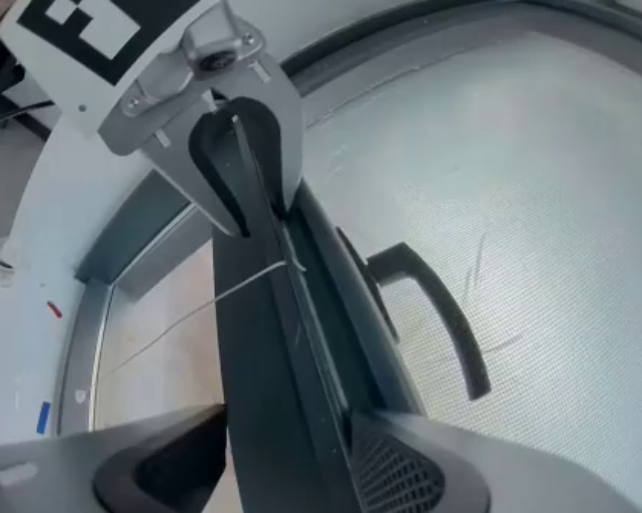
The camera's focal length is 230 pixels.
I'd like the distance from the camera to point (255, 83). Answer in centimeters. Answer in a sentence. Point (255, 83) has a depth from the camera of 11.9 centimeters.
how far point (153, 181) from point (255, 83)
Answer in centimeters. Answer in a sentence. As the crow flies, point (153, 181) to point (255, 83) is 48.0 centimeters.
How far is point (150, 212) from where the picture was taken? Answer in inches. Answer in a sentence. Point (150, 212) is at a depth of 19.1 inches.
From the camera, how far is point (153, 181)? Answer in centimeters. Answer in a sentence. From the lens, point (153, 181) is about 44.7 centimeters away.
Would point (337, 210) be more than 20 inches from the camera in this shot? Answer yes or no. No
